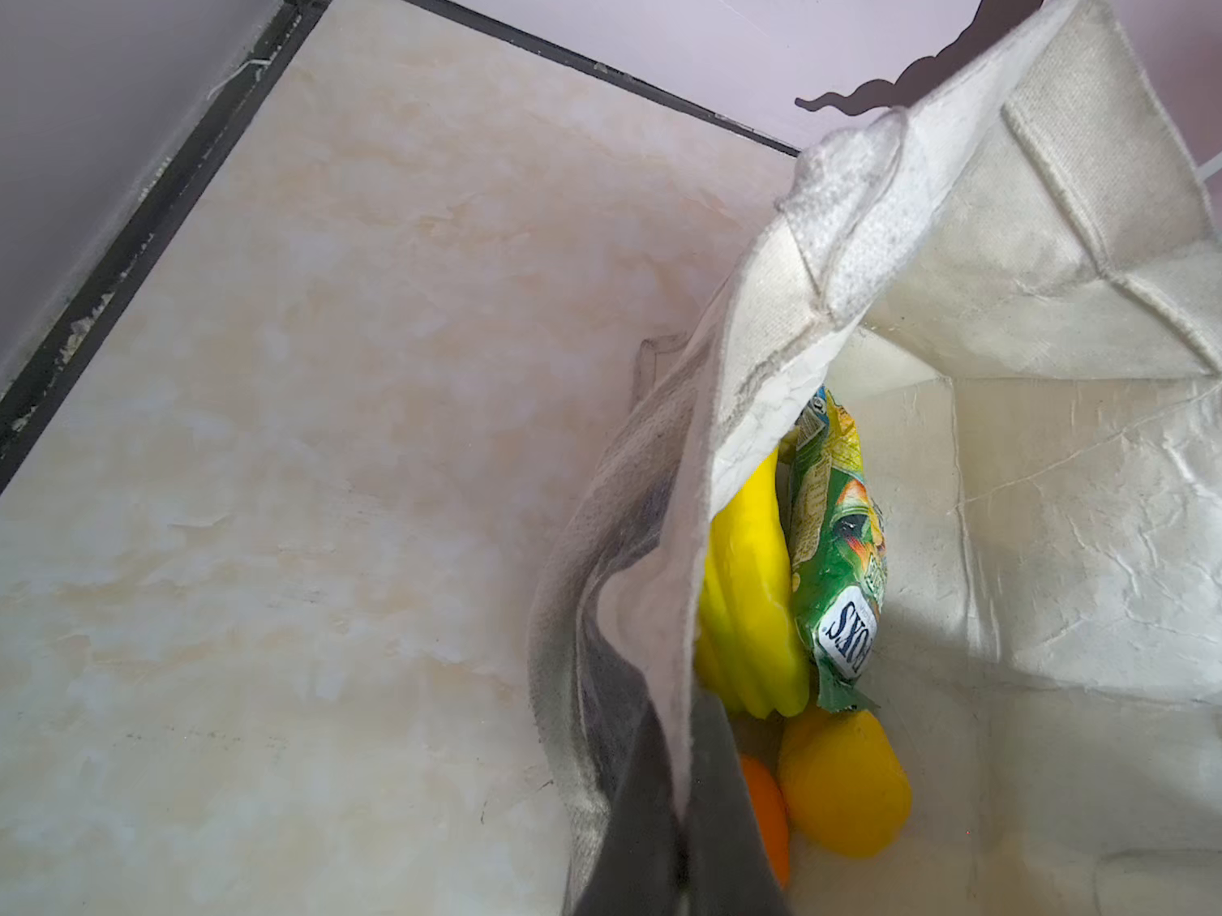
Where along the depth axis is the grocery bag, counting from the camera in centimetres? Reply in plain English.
It's about 26.9 cm away.
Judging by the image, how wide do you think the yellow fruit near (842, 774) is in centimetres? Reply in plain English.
It's about 5.7 cm across.
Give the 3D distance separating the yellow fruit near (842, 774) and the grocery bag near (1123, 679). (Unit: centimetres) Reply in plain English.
approx 14.8 cm
